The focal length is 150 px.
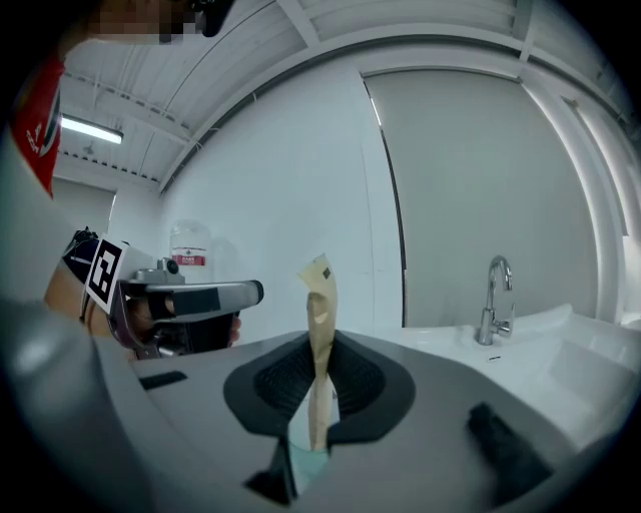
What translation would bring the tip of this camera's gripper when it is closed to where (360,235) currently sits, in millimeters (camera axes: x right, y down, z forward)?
(150, -126, 436)

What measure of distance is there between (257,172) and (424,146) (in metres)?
0.958

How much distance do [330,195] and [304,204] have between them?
0.400 ft

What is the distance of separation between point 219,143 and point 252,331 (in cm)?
181.5

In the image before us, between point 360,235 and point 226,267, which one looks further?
point 226,267

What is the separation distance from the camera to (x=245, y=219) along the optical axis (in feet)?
2.715

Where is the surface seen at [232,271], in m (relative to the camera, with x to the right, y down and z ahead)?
(-0.538, 0.093, 0.844)

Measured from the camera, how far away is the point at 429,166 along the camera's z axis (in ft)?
1.921

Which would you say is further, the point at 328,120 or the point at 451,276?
the point at 328,120

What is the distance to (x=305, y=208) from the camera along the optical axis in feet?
2.139

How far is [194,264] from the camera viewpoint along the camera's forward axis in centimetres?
73.3

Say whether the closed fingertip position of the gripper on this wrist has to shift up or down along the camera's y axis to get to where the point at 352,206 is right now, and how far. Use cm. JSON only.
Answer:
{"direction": "up", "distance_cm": 24.2}

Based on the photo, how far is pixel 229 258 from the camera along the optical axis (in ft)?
2.846

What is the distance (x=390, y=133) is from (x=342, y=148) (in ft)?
1.193

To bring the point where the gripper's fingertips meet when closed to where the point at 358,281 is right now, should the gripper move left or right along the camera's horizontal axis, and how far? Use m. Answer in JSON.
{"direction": "right", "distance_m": 0.141}

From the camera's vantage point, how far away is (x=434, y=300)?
1.777 feet

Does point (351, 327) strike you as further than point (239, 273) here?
No

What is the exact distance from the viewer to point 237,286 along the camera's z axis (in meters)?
0.121

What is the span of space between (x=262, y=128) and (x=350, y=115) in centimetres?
69.0

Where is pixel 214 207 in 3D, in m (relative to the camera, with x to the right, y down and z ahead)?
(-0.842, -0.380, 1.027)

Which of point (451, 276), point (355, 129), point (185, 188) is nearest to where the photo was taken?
point (451, 276)

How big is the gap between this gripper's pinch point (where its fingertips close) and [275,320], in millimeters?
662

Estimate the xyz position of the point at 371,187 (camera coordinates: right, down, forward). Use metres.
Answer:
(0.190, -0.259, 0.532)

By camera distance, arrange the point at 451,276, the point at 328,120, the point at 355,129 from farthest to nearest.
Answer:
the point at 328,120
the point at 355,129
the point at 451,276

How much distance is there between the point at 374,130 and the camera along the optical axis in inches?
21.18

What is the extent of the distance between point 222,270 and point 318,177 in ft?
2.694

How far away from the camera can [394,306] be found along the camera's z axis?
473mm
